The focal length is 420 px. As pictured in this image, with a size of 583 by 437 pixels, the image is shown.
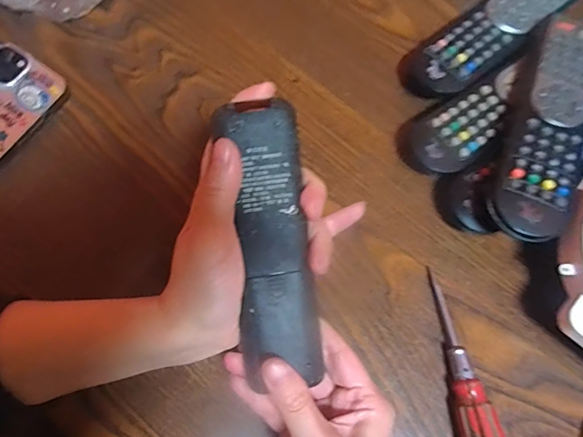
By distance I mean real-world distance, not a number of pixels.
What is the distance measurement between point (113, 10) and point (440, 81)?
0.285 m

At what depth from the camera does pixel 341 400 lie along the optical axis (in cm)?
22.8

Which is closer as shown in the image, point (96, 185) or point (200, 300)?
point (200, 300)

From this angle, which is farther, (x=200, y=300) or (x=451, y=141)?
(x=451, y=141)

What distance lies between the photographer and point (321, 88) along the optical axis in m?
0.368

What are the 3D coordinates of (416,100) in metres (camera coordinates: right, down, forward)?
(0.102, -0.096, 0.372)

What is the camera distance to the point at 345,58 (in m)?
0.379

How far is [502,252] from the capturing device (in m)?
0.329

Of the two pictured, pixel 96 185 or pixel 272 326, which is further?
pixel 96 185

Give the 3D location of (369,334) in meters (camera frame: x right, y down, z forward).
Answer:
(0.055, 0.084, 0.299)

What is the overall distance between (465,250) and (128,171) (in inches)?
10.52

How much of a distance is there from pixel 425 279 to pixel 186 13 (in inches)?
11.84

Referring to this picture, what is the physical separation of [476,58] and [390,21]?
0.272ft

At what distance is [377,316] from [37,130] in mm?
302

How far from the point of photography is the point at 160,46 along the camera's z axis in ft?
1.197

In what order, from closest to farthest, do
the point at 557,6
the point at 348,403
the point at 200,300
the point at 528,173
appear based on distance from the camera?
the point at 200,300
the point at 348,403
the point at 528,173
the point at 557,6

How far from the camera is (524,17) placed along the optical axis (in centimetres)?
38.2

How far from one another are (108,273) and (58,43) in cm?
21.3

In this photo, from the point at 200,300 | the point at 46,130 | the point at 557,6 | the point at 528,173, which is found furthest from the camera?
the point at 557,6

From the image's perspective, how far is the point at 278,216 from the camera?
22.1cm

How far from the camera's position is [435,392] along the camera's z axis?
29.1cm

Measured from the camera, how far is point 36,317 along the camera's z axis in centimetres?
22.5

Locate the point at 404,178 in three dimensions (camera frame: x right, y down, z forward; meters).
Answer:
(0.087, -0.030, 0.347)
